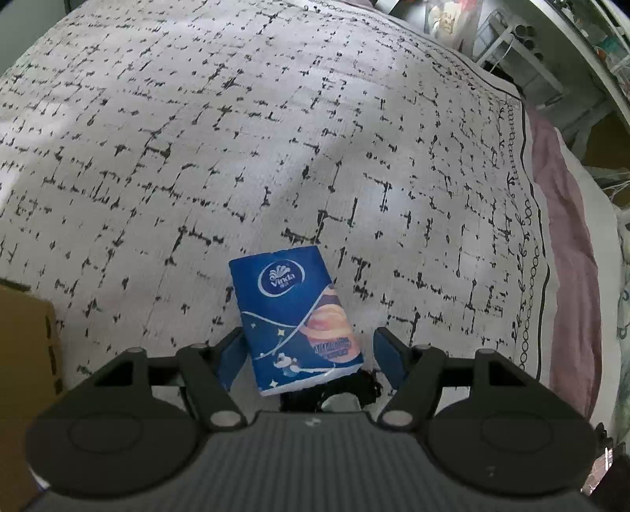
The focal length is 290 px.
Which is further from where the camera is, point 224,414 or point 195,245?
point 195,245

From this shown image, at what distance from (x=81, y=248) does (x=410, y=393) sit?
199 mm

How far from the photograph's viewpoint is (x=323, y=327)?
0.129 m

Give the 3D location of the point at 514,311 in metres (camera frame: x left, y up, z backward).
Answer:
(-0.187, -0.045, -0.221)

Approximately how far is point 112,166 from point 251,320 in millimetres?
156

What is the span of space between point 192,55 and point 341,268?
252mm

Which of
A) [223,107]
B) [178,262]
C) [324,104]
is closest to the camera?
[178,262]

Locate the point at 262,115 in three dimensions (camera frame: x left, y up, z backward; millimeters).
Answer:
(38, 115, -207)

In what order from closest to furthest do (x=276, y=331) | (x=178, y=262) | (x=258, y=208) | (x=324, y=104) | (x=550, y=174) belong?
1. (x=276, y=331)
2. (x=178, y=262)
3. (x=258, y=208)
4. (x=324, y=104)
5. (x=550, y=174)

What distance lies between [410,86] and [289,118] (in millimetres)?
163

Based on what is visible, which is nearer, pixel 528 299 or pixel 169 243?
pixel 169 243

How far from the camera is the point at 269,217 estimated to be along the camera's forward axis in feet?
0.593

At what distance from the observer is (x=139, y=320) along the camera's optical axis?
0.146m

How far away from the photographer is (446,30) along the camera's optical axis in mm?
531

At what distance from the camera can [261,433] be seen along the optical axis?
0.054 meters

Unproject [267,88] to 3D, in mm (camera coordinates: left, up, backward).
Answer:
(39, 151, -221)

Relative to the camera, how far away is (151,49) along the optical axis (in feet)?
0.693

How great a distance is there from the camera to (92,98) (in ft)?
0.592

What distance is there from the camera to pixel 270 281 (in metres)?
0.135

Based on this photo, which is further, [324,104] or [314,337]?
[324,104]

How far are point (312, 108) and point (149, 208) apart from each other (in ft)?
0.494

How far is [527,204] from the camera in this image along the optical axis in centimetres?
28.1

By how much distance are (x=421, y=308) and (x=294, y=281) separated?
0.337 feet
